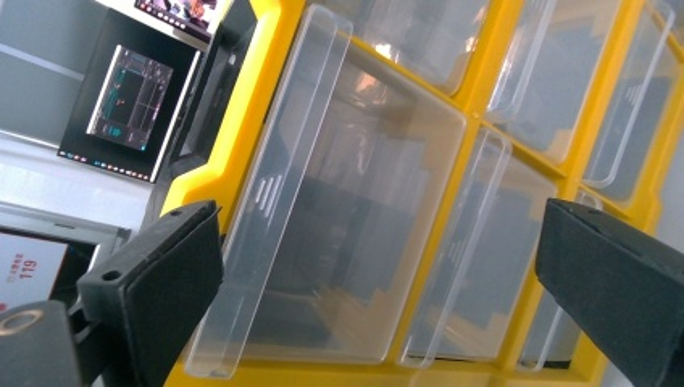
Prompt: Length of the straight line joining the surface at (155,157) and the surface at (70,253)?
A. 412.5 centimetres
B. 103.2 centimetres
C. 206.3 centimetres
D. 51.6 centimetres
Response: D

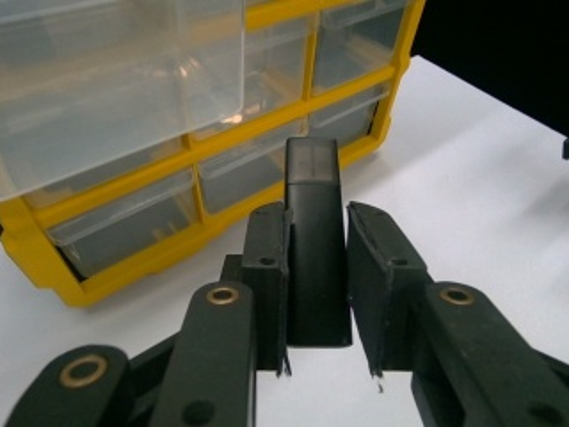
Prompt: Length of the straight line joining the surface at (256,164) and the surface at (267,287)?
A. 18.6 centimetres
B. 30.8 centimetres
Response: B

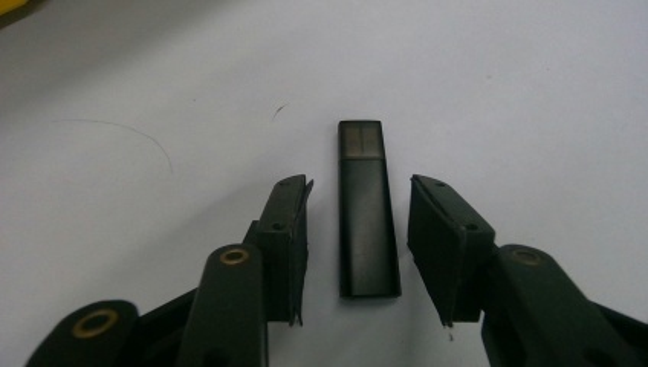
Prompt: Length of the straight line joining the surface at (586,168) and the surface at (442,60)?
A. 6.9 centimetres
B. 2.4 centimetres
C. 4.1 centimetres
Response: A

